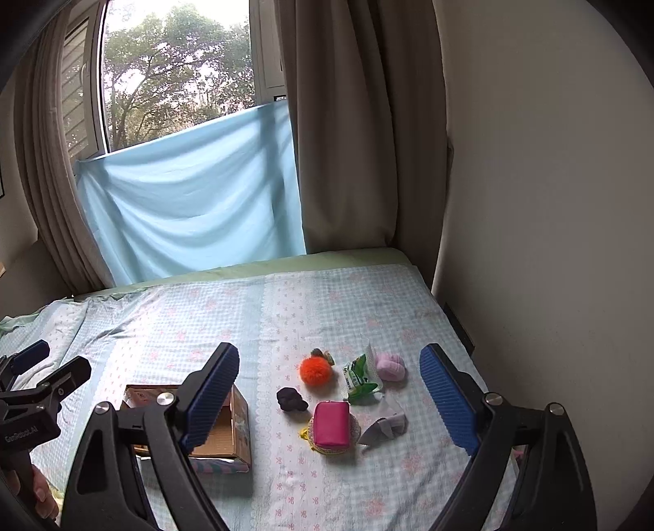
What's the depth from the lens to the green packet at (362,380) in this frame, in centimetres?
51.3 cm
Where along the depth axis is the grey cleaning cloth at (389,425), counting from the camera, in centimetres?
42.5 cm
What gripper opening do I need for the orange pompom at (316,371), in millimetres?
76 mm
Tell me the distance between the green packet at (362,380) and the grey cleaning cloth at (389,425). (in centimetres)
11.9 cm
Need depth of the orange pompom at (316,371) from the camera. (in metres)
0.537 m
